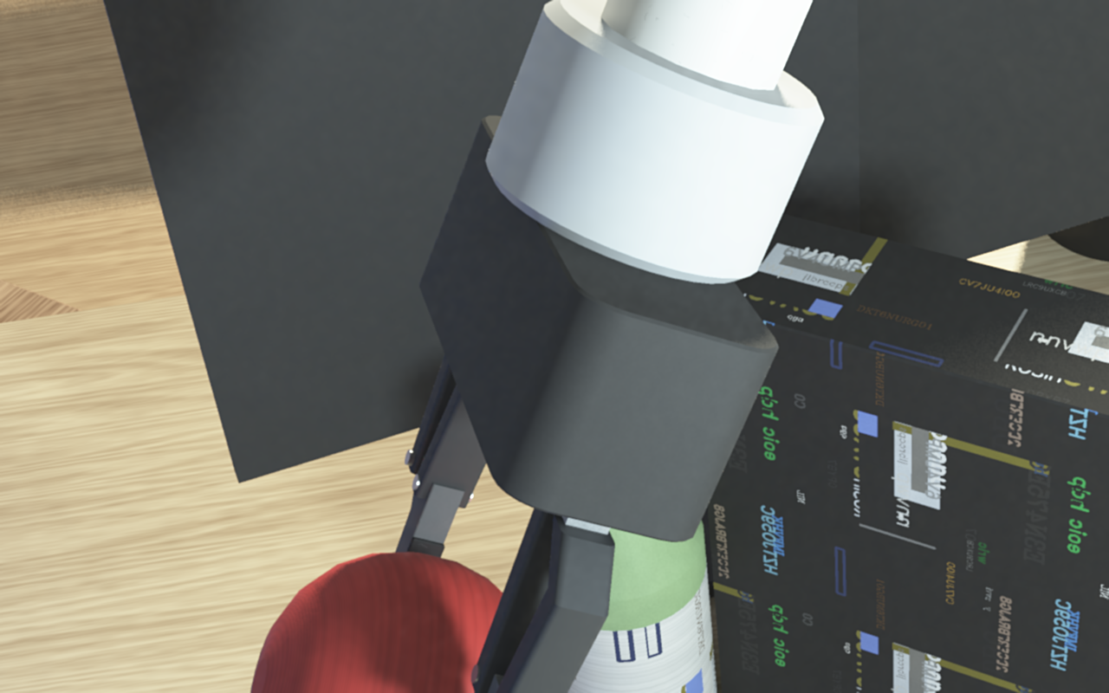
- point 379,325 distance to camera: 861mm
- point 689,632 to point 379,325 straight line: 186mm
- point 643,30 depth value: 471mm
